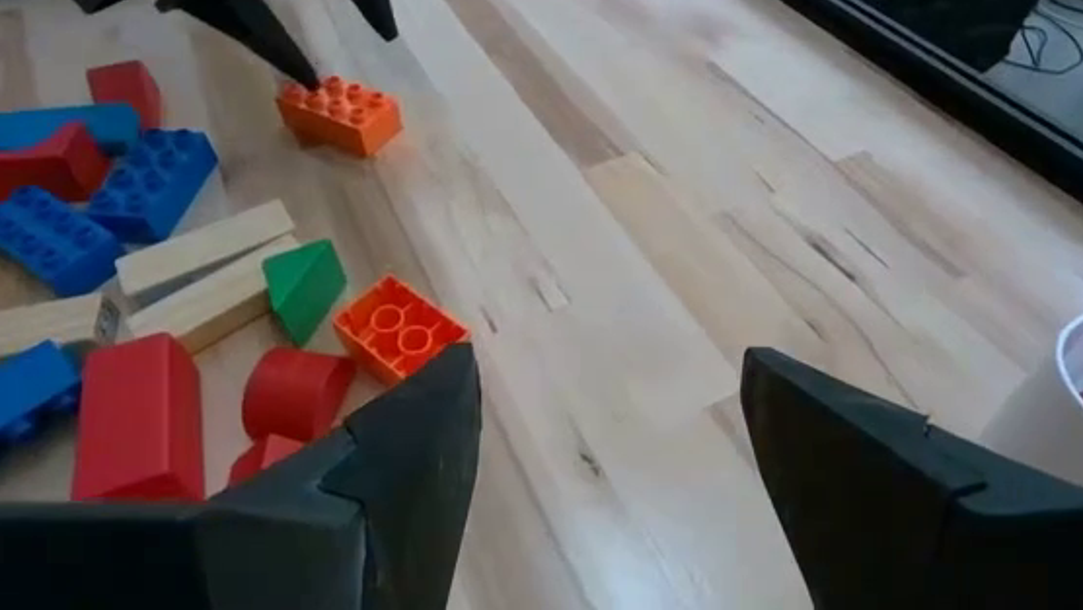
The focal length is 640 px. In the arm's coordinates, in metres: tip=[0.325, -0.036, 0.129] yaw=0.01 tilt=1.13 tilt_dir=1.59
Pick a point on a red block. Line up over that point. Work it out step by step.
Red block: pixel (141, 425)
Going straight down, the gripper lands at: (595, 608)
Error right in the picture ≈ -0.154 m
Error up in the picture ≈ 0.047 m
Picture right, in the arm's axes = (cos(yaw), sin(yaw)) = (cos(0.01), sin(0.01)) = (1.000, 0.010)
Picture up, in the arm's axes = (-sin(yaw), cos(yaw)) = (-0.010, 1.000)
Move = error right * picture right + error up * picture up = -0.154 * (1.000, 0.010) + 0.047 * (-0.010, 1.000) = (-0.154, 0.045) m
Target = tip + move = (0.325, -0.036) + (-0.154, 0.045) = (0.171, 0.009) m
Length of the move = sqrt((-0.154)^2 + 0.045^2) = 0.160 m
Lined up before moving (within 0.02 m)? 0.160 >= 0.02, so no
